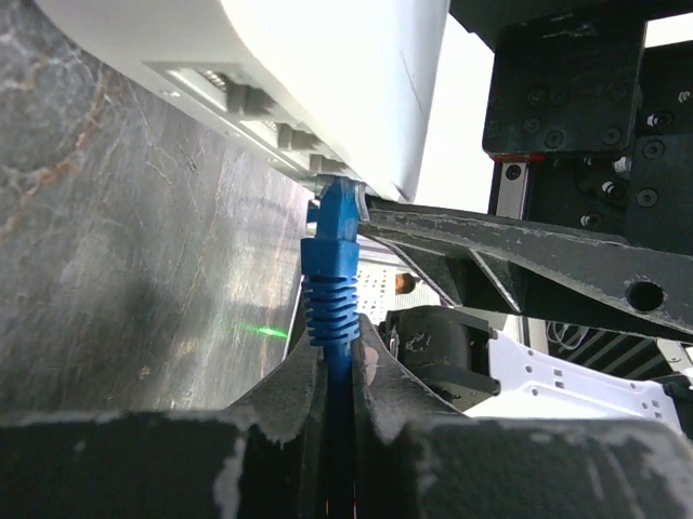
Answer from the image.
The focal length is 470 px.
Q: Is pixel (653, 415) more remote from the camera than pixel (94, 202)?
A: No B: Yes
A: B: Yes
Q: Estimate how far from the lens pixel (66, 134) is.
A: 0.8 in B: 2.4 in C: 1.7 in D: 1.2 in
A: B: 2.4 in
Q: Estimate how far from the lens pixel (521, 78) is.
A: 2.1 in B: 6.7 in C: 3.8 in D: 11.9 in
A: B: 6.7 in
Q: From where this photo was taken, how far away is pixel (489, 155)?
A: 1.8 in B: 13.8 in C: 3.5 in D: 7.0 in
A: D: 7.0 in
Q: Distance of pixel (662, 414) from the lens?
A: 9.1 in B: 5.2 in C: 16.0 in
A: C: 16.0 in
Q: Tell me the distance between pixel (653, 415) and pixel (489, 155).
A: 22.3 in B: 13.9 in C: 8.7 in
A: B: 13.9 in
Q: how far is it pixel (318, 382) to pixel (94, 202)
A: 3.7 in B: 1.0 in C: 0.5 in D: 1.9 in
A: D: 1.9 in
